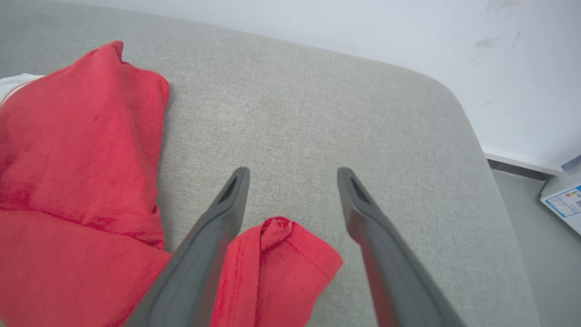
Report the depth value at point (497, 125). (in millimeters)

608 mm

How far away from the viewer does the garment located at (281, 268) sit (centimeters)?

16.6 cm

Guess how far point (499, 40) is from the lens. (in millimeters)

454 mm

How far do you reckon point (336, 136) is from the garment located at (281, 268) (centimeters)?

15.8 cm

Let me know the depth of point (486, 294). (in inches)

7.1 in

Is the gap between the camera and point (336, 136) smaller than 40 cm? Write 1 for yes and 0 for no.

1

